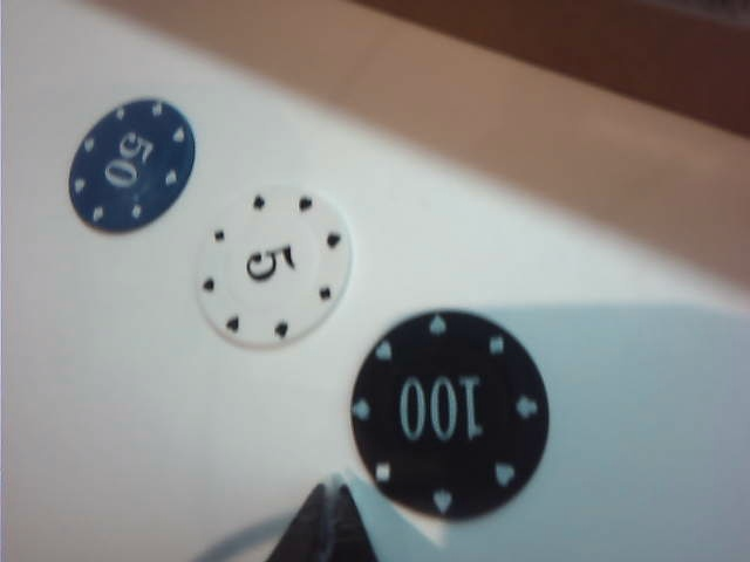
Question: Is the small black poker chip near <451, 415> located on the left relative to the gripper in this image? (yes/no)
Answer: No.

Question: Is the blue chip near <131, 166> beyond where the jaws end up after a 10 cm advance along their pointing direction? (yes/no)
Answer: No.

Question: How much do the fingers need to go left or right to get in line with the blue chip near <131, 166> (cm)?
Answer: Left by 6.0 cm.

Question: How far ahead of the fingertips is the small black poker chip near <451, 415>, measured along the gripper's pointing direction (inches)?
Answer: 0.5 in.

